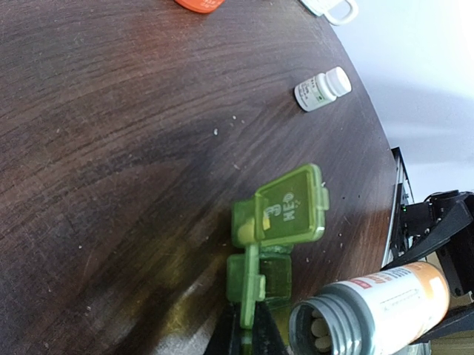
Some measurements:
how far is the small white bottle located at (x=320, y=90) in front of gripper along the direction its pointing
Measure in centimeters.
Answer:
~16.4 cm
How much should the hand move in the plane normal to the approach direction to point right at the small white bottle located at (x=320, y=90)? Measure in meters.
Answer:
right 0.067 m, up 0.079 m
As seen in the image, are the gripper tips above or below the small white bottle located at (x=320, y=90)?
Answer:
below
